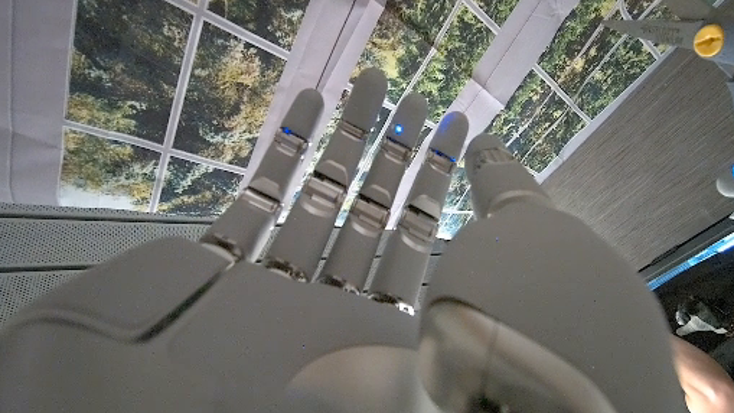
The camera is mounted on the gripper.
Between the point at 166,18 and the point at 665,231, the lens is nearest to the point at 166,18.
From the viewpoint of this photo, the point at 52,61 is 408 millimetres away.
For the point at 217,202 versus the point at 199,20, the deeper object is the point at 217,202.
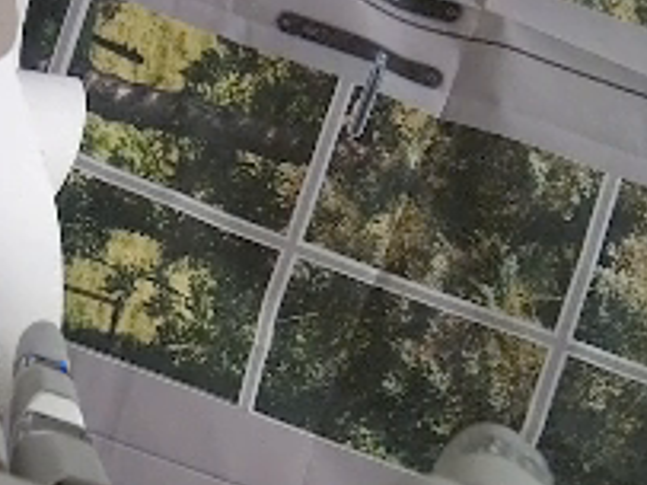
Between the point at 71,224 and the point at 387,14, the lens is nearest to the point at 71,224.
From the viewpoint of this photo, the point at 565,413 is 585 millimetres away.
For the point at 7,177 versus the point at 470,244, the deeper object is the point at 470,244.
